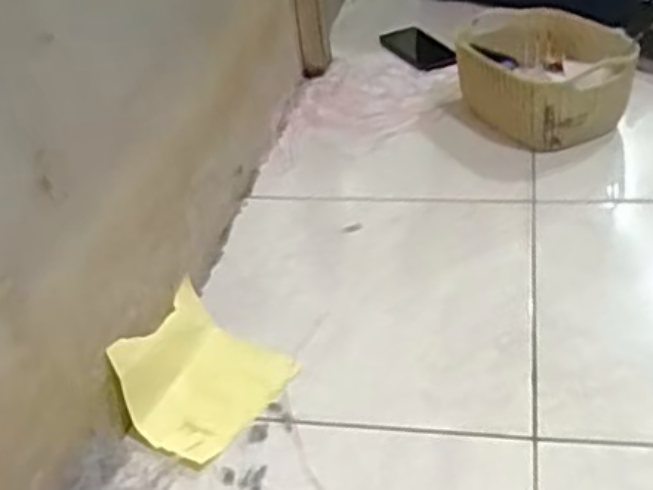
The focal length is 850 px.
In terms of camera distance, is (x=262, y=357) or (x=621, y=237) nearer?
(x=262, y=357)

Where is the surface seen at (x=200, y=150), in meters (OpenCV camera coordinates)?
(-0.146, -0.110, 0.985)

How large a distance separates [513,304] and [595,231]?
0.193m

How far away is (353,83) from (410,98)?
0.362 feet

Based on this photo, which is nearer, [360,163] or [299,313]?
[299,313]

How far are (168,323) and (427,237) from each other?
0.354 metres

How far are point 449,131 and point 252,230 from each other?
375mm

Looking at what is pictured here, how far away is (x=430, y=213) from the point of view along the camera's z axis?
1.105 metres

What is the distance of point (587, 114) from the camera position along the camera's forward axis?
1187 millimetres

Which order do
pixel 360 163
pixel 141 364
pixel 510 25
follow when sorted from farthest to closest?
1. pixel 510 25
2. pixel 360 163
3. pixel 141 364

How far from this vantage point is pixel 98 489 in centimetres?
71.1

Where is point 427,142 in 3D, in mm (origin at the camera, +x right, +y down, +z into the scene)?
(152, -154, 1279)

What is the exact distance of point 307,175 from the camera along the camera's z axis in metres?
1.221

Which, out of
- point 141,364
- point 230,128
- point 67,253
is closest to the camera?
point 67,253

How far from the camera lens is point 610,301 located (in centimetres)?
91.5

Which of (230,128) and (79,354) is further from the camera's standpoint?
(230,128)

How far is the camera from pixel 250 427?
31.14 inches

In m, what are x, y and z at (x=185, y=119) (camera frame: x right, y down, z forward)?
(-0.158, -0.141, 0.957)

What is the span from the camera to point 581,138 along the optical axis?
47.30 inches

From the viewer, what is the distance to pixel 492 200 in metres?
1.125

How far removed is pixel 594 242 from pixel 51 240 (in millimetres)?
630

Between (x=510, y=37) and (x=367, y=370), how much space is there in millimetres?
767

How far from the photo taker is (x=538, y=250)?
0.995 meters
